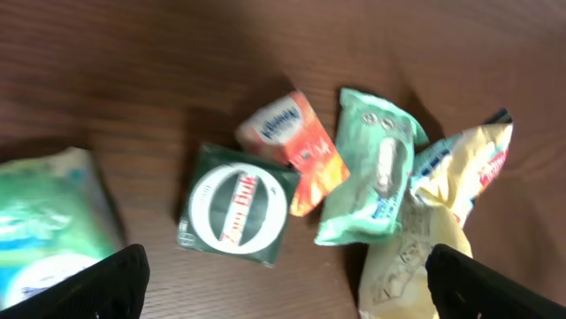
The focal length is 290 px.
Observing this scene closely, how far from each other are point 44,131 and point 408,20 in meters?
0.31

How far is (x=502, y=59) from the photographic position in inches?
13.73

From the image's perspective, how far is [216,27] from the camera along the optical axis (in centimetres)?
19.9

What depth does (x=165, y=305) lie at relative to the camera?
0.595 ft

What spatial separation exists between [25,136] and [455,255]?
0.676 ft

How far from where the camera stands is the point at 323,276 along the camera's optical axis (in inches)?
9.13

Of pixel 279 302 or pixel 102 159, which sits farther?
pixel 279 302

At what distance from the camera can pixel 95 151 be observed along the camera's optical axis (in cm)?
16.7

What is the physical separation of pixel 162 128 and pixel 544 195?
0.48 metres

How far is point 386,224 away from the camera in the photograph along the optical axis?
0.21 m

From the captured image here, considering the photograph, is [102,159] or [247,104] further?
[247,104]

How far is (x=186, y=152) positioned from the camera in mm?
189

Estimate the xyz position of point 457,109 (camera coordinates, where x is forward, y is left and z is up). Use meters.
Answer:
(0.310, -0.187, 0.055)

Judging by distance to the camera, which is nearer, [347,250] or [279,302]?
[279,302]

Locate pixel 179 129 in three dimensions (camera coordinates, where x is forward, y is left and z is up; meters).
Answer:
(0.188, 0.069, 0.020)

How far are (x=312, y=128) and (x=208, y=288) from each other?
0.13 m

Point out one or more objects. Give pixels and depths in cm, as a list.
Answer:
- white round label [235,206]: 16.6 cm
- orange packet [296,145]: 19.2 cm
- mint-green packet [371,168]: 20.8 cm
- green-and-white packet [44,231]: 12.8 cm

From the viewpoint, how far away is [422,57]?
0.943 ft
